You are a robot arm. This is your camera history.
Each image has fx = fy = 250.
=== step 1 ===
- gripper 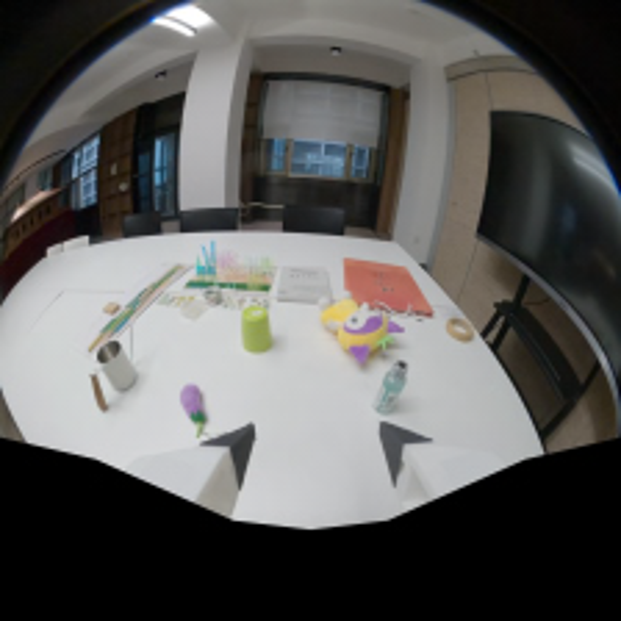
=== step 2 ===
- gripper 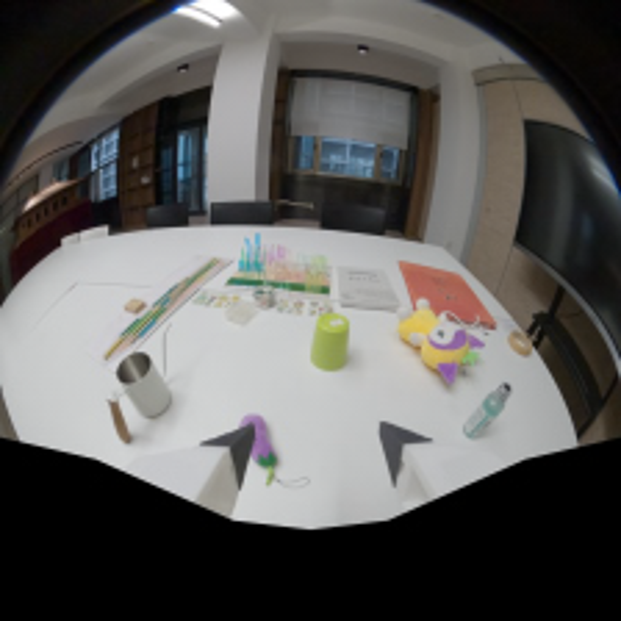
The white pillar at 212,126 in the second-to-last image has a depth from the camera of 2.0 meters.
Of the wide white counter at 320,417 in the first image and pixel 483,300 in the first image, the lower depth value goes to the wide white counter at 320,417 in the first image.
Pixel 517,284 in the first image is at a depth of 1.3 meters.
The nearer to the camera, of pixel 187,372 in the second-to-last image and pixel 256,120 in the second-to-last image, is pixel 187,372 in the second-to-last image.
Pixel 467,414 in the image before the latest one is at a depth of 0.4 meters.
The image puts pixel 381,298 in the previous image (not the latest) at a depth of 0.8 meters.
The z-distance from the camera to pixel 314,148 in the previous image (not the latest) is 4.0 meters.
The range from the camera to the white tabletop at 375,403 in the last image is 0.4 meters.
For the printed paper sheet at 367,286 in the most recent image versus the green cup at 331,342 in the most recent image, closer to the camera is the green cup.
